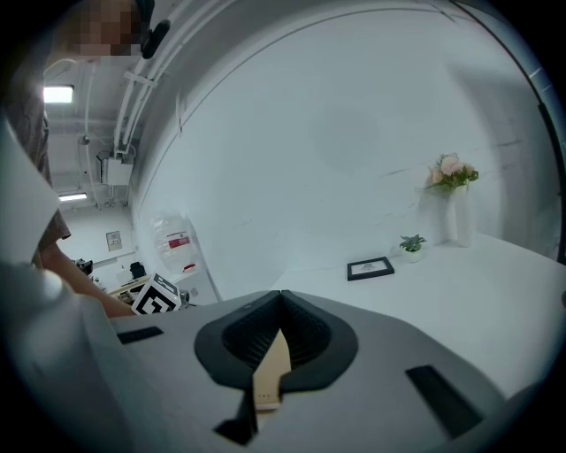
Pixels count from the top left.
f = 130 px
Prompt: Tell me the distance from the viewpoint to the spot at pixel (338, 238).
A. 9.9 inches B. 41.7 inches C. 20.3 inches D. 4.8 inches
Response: C

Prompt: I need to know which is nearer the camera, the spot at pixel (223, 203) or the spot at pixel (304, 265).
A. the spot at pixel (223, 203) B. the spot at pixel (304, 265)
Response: B

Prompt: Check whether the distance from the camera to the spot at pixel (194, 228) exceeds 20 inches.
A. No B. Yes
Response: B

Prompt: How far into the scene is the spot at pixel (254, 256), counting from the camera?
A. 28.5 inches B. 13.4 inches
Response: A

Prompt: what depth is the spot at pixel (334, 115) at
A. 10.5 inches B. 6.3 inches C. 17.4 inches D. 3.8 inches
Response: C

